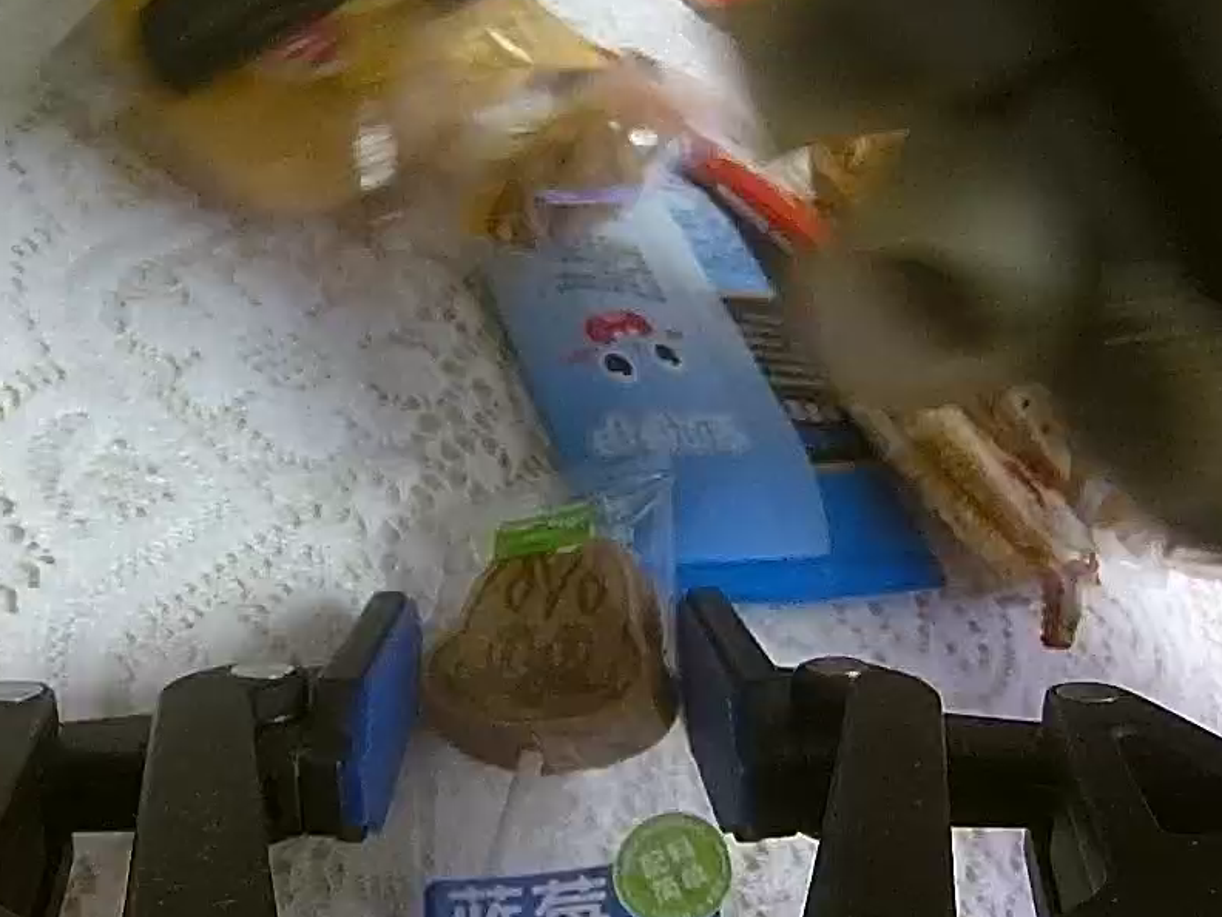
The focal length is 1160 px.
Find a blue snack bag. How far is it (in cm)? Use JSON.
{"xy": [675, 402], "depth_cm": 22.4}
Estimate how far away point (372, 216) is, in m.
0.230
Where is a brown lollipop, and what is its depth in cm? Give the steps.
Position in the image: (551, 667)
Endpoints: (528, 520), (555, 774)
Apparent size = √((555 − 528)² + (774 − 520)²) = 255 px
Actual size ≈ 3.3 cm
Depth = focal length × actual size ÷ apparent size = 1160 × 3.3 ÷ 255 = 15.0 cm
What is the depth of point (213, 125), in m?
0.200
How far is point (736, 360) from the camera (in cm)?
24.1
